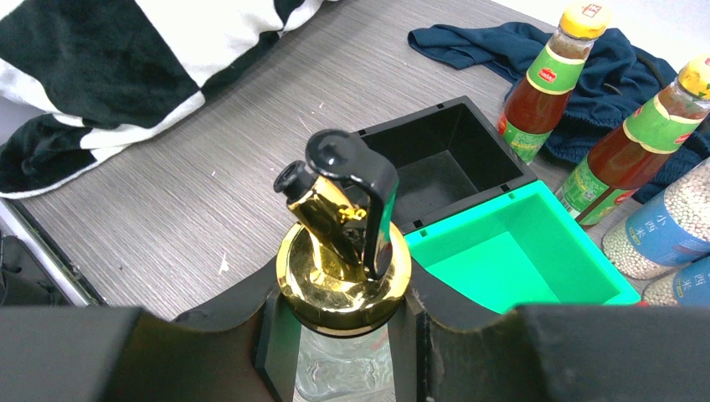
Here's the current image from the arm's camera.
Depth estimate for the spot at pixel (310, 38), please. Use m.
0.561 m.

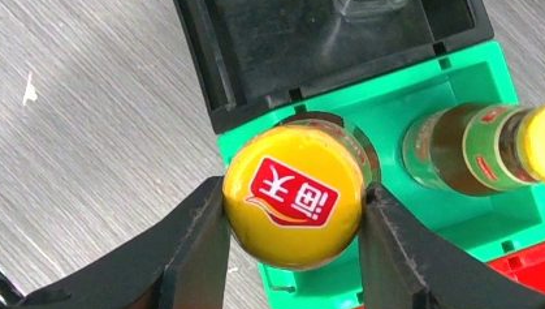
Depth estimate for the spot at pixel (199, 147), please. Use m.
0.404 m.

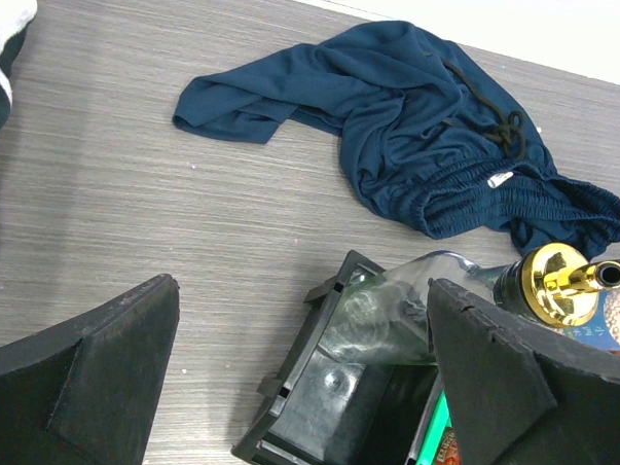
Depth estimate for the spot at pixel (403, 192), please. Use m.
0.451 m.

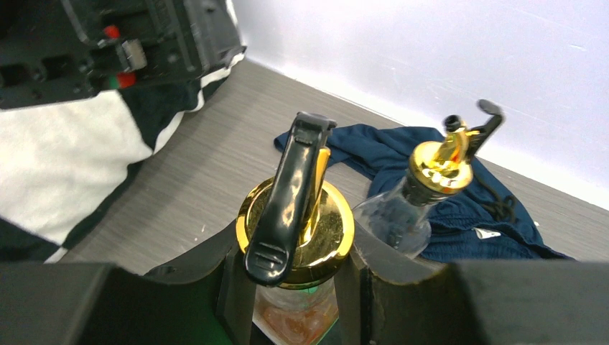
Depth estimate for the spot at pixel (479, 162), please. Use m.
0.541 m.

